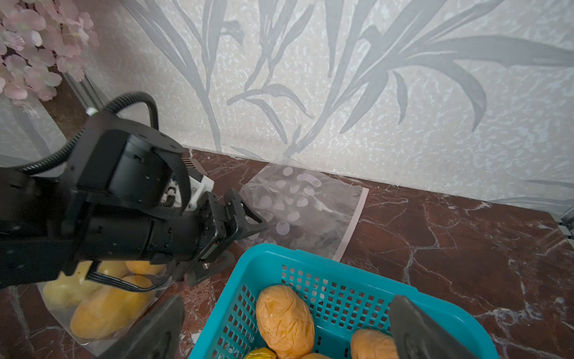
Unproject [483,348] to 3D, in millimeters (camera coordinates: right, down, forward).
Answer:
(179, 144, 191)

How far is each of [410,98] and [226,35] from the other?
37.1 cm

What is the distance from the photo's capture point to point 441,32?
32.9 centimetres

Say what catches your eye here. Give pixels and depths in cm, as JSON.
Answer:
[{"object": "potatoes", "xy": [284, 323], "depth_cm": 24.2}]

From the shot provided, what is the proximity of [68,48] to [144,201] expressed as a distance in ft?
1.159

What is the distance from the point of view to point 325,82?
425 mm

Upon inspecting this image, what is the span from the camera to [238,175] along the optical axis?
20.69 inches

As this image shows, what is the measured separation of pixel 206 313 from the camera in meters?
0.312

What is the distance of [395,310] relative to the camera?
89 mm

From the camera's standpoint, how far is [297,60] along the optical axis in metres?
0.415

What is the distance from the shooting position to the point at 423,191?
467mm

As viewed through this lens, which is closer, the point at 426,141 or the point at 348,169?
the point at 426,141

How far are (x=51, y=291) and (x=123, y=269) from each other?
79 mm

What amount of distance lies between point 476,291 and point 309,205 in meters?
0.291

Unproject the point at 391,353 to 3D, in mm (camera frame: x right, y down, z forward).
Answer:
(112, 174, 223)

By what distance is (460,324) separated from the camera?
0.674 ft

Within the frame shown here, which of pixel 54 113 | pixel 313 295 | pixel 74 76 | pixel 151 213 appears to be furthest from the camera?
pixel 54 113
